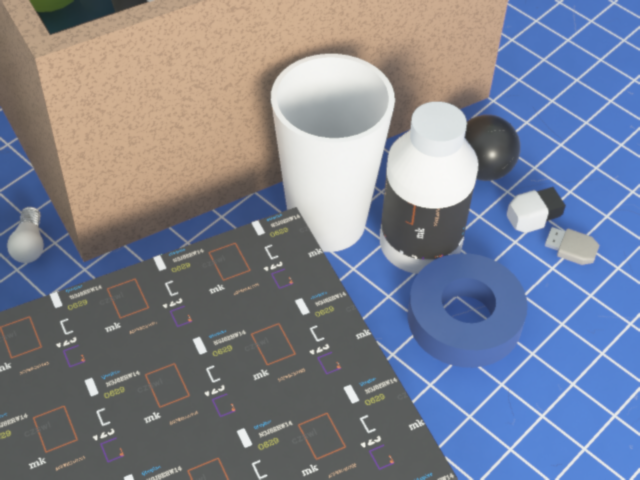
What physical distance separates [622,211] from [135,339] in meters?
0.327

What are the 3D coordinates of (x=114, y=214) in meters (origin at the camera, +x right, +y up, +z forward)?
(-0.123, 0.015, 0.681)

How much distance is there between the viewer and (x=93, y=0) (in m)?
0.807

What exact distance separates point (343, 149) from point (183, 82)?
96 mm

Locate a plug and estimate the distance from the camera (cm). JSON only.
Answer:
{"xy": [573, 245], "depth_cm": 70.7}

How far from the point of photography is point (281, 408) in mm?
580

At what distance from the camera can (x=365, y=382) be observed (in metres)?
0.591

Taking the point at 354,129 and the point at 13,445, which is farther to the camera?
the point at 354,129

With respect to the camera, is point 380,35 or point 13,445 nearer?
point 13,445

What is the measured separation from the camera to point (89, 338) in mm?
603

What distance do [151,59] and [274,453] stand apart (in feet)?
0.707

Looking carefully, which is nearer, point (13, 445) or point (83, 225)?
point (13, 445)

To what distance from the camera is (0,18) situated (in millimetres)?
618

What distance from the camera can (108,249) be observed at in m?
0.702

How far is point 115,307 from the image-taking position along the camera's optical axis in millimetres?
615

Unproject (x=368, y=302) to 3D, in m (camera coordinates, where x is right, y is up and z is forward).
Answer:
(0.029, -0.038, 0.686)

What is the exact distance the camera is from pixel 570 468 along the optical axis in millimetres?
622

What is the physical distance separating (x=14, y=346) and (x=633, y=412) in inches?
13.50
